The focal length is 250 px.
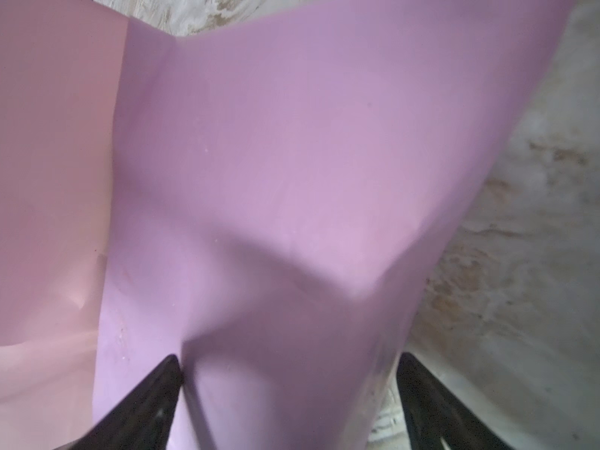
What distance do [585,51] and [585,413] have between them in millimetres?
111

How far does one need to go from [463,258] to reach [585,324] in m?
0.037

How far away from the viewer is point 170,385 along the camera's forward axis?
83mm

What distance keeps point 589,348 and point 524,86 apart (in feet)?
0.283

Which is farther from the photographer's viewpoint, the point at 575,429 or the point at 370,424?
the point at 370,424

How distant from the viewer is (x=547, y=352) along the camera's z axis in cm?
9.1

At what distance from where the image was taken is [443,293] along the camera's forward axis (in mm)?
109

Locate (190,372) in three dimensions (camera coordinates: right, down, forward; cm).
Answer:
(-5.7, 7.1, 12.9)

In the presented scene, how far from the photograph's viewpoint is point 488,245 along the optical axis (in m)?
0.101

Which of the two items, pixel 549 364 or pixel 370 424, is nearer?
pixel 549 364

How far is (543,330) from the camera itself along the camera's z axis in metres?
0.092

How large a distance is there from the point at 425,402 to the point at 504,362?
0.043 m

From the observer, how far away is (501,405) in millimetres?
97

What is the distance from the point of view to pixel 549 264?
0.091 metres

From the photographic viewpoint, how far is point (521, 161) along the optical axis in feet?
0.317

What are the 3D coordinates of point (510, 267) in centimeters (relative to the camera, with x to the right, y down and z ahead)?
(7.8, 1.5, 9.7)
